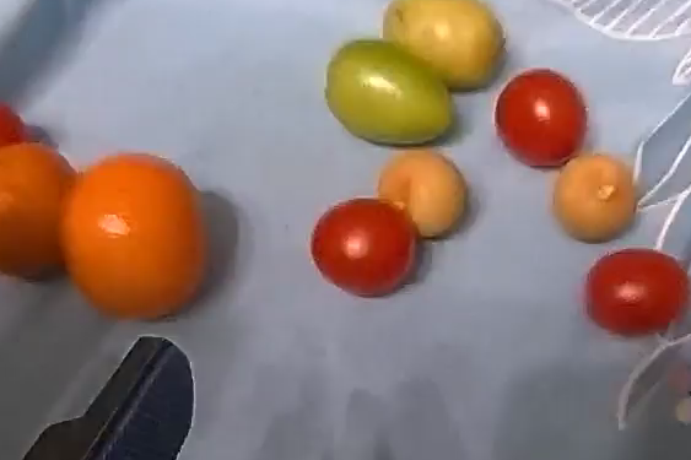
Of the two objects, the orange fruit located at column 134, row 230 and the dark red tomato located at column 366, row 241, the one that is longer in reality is the orange fruit.
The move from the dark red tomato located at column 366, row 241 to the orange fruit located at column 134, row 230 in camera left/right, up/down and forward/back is 5.9 cm left, 0.5 cm up and 2.3 cm back.
